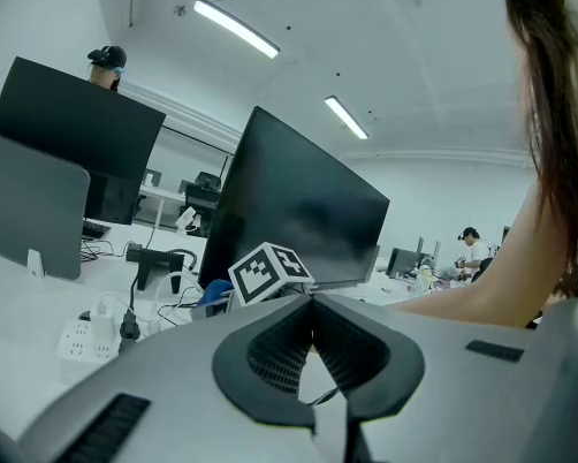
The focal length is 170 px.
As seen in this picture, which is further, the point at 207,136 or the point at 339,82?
the point at 207,136

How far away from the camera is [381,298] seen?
0.802 m

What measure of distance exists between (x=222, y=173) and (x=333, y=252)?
334.4 centimetres

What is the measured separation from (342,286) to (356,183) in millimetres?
364

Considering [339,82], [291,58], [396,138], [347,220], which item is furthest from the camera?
[396,138]

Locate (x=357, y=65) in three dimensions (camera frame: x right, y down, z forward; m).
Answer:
(0.956, -2.466, 1.771)

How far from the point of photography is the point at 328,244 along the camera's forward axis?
1.610ft

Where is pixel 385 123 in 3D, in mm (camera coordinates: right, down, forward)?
(1930, -2183, 2801)

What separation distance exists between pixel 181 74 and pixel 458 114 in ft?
15.402

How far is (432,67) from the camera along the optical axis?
1.228 m

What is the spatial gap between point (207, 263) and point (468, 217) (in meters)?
3.652

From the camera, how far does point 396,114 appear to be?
94.90 inches

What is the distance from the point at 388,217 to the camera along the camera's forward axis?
319.3cm

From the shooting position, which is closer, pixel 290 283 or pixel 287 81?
pixel 290 283

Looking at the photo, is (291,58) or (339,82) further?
(339,82)

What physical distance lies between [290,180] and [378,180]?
375.4cm

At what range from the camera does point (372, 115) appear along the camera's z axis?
2.741m

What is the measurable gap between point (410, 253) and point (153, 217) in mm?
3753

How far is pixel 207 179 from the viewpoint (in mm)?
2062

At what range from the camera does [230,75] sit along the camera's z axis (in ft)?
7.831

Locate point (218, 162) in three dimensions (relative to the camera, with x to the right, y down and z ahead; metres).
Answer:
(-1.414, -1.306, 3.174)

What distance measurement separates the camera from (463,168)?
211.0 cm

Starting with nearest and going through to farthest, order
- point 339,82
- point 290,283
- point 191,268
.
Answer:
point 290,283 < point 191,268 < point 339,82
